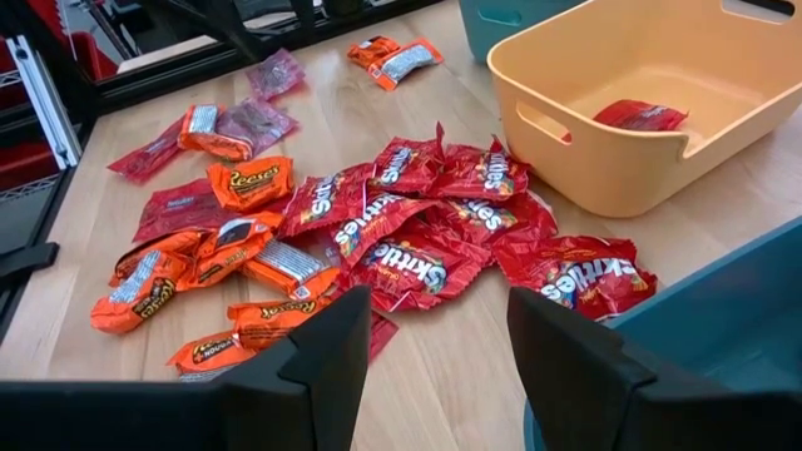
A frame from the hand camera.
How far do I need to slide sideways to line up with the orange candy packet at (252, 183)?
(a) 14 cm right (b) 14 cm left
b
Which direction and how far sideways to align the fingertips with the pink packet at (148, 158)?
(a) 28 cm left (b) 28 cm right
a
What move in the plane normal to the approach direction makes the tool tip face the blue bin at (503, 23) head-on?
(a) 8 cm left and 10 cm down (b) 8 cm right and 10 cm up (c) 8 cm right and 10 cm down (d) 8 cm left and 10 cm up
b
In which lateral direction, left or right, does the orange bin at (689, 57) sit relative to the gripper?
(a) left (b) right
b
If the hand keeps moving straight where it points, how far until the fingertips are level with the orange candy packet at (252, 183)?
(a) 14 cm (b) 23 cm
b
